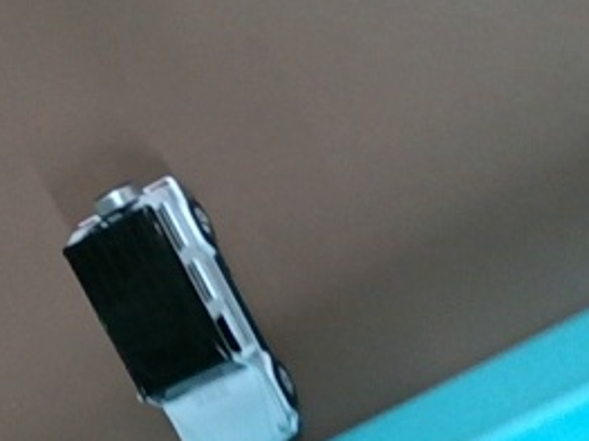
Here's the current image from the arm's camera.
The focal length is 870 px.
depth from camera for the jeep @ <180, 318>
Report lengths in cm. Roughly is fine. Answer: 30 centimeters
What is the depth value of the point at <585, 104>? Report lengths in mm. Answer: 297 millimeters
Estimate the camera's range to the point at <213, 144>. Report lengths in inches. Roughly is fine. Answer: 12 inches
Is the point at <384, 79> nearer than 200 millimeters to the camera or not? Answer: no
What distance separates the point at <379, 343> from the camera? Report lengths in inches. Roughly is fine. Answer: 12 inches
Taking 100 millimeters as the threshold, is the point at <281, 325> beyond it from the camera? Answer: yes
